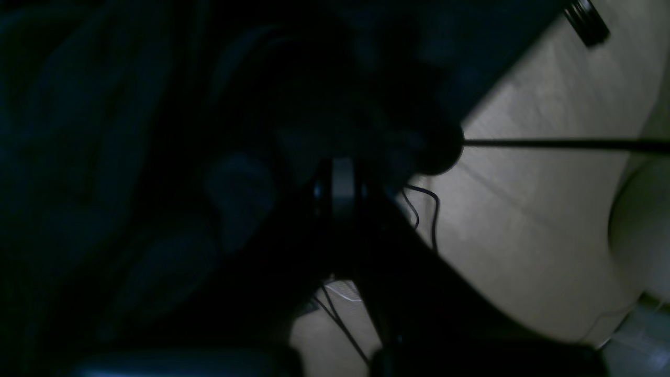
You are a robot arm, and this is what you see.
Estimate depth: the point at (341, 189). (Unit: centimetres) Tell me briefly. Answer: Close to 9.7 cm.
